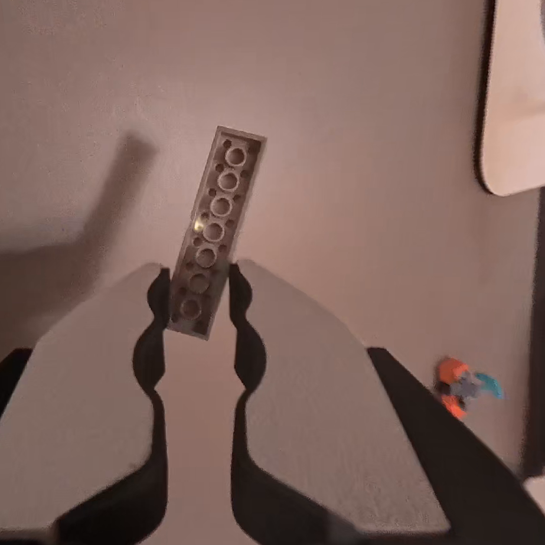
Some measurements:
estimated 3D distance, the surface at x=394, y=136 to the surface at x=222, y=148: 13.2 centimeters
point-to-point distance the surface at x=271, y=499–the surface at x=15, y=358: 5.4 centimeters
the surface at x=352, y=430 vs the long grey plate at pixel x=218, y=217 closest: The surface at x=352, y=430
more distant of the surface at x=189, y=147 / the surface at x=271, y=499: The surface at x=189, y=147
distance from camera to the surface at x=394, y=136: 25.1 centimeters
